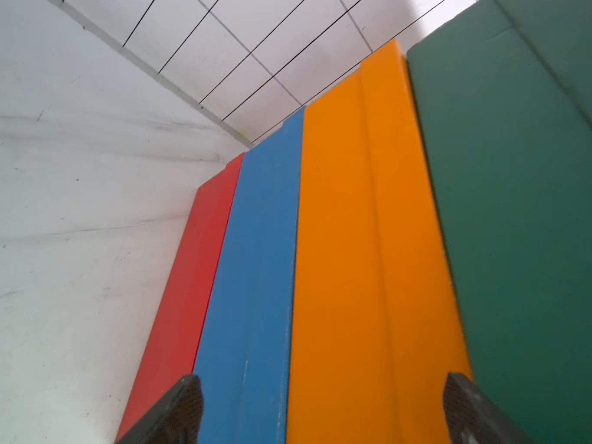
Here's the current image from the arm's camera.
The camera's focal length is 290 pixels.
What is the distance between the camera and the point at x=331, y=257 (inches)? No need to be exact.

9

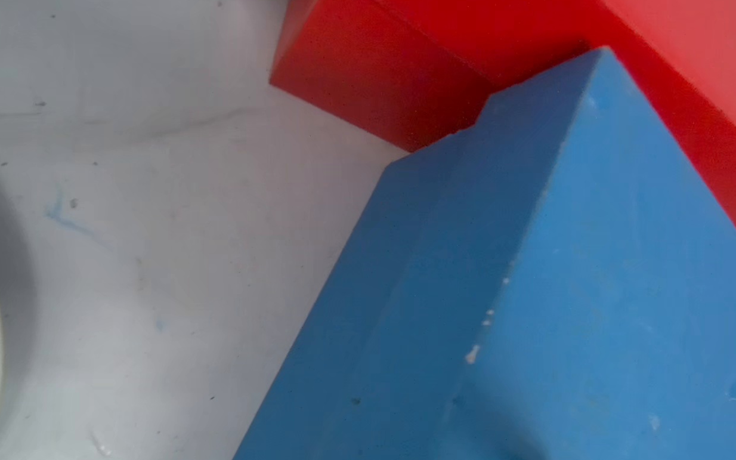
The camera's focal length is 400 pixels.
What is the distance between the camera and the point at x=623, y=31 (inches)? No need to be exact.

5

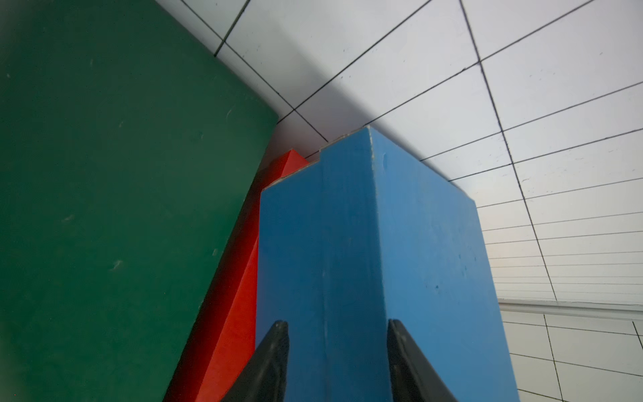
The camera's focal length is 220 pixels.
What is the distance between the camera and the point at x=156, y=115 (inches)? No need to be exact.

6

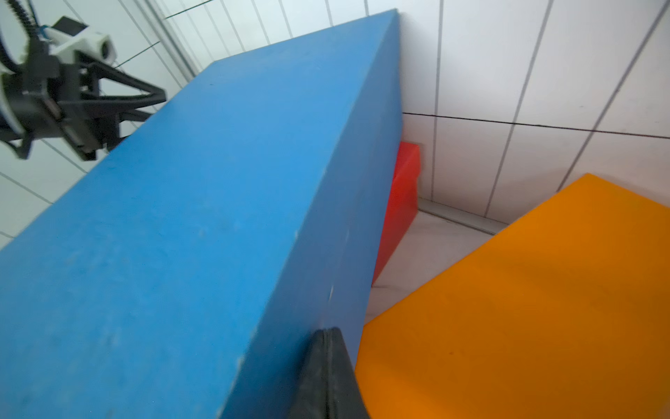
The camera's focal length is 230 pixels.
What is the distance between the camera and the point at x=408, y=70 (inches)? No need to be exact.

11

